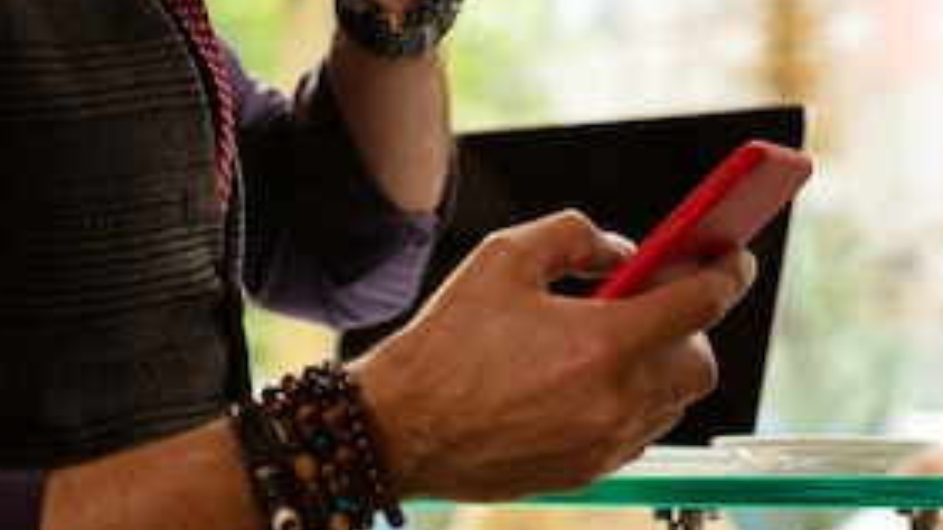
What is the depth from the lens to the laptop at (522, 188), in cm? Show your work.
Edges: (341, 336), (772, 336)
Real size across the view ≈ 26.5 cm
Size in the image = 772 − 341 = 431 px
Focal length ≈ 2680 px
Depth = focal length × real size ÷ size in the image = 2680 × 26.5 ÷ 431 = 164.8 cm
